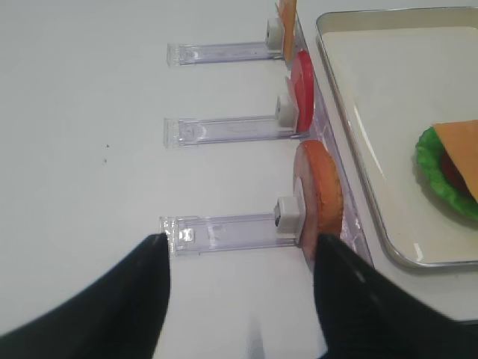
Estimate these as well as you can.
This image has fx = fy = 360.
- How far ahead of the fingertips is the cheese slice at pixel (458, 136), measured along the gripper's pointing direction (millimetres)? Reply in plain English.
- Depth-wise, along the approach, the cheese slice at pixel (458, 136) lies in front of the fingers by 225 millimetres.
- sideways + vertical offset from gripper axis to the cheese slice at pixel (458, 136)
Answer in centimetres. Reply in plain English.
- The sideways and vertical offset from the gripper's axis to the cheese slice at pixel (458, 136) is 20.6 centimetres right and 3.2 centimetres down.
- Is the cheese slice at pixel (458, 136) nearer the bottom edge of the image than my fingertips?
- No.
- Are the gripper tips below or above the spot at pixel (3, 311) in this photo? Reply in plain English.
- In the photo, the gripper tips are above the spot at pixel (3, 311).
